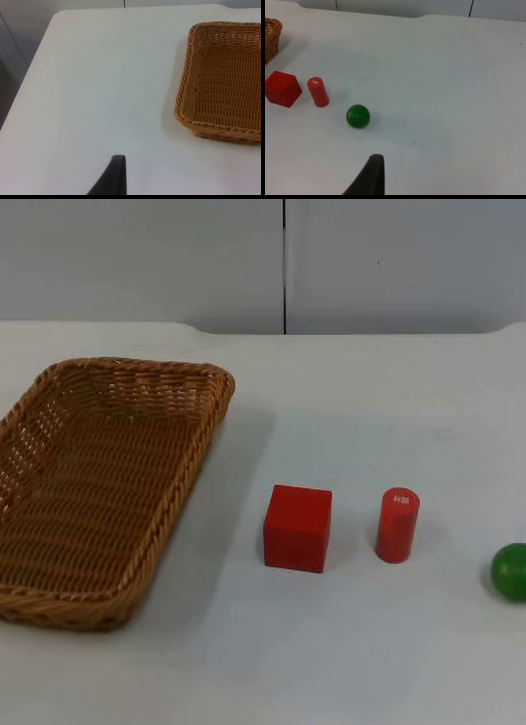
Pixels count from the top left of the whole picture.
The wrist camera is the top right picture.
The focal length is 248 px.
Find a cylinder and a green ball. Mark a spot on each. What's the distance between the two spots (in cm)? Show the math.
Cylinder: at (318, 92), depth: about 47.2 cm
Green ball: at (358, 116), depth: about 44.7 cm
Offset across the image: about 9.0 cm
Depth offset = 47.2 - 44.7 = 2.5 cm
Straight-line distance = sqrt(offset across the image^2 + depth offset^2) = sqrt(9.0^2 + 2.5^2) = 9.3 cm
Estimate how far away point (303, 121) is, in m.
0.483
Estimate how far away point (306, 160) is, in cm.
42.9
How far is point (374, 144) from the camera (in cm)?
44.9
